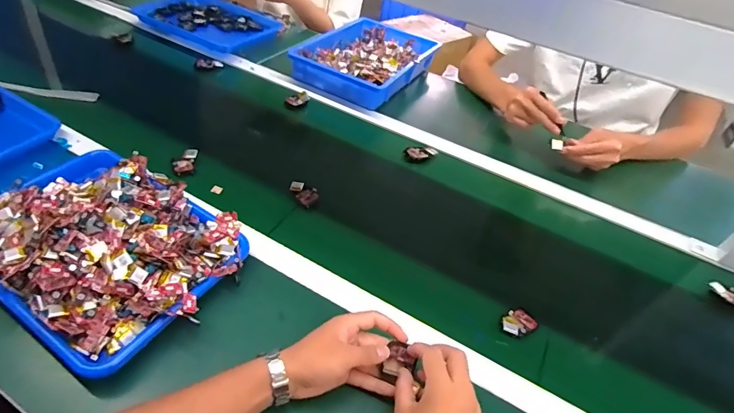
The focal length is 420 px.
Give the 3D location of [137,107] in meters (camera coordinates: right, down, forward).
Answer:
(-0.470, -0.200, 0.829)

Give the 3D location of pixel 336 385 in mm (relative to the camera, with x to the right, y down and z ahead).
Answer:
(-35, 198, 456)

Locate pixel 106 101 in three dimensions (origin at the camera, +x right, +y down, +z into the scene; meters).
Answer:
(-0.520, -0.208, 0.805)

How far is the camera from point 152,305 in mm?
454

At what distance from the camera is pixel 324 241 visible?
61.2 centimetres

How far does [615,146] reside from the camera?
80.1cm

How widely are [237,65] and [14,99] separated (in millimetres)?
440

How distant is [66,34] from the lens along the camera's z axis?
1.32 m

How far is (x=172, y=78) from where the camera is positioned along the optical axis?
0.90 meters

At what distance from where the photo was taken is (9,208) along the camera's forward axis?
1.663 feet

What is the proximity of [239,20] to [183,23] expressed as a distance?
0.465ft

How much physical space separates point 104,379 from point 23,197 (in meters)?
0.29

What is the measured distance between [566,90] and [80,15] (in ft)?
4.72

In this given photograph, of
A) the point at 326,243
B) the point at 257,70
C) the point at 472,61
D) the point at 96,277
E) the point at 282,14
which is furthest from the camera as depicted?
the point at 282,14

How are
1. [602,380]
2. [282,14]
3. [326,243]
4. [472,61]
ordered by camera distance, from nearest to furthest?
[326,243] < [602,380] < [472,61] < [282,14]

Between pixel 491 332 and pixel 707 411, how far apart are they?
300 millimetres

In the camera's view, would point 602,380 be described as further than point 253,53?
No

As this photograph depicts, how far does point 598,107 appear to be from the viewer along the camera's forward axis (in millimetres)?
1013

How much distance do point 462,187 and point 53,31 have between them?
1.38m

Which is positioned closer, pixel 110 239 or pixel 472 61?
pixel 110 239

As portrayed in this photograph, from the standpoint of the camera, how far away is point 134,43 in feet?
3.10

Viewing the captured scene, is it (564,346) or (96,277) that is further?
(564,346)

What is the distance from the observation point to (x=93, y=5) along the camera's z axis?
0.98 meters
